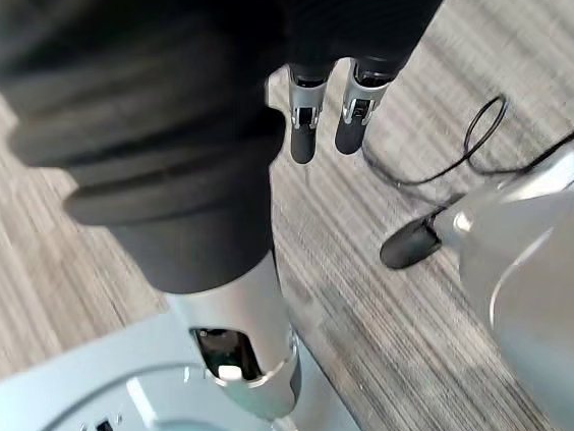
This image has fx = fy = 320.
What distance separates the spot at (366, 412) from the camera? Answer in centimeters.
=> 62.8
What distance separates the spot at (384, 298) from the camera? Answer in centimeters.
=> 61.6
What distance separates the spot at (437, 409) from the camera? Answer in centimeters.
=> 58.7
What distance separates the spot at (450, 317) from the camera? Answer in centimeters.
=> 58.0
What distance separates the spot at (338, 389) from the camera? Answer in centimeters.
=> 64.7
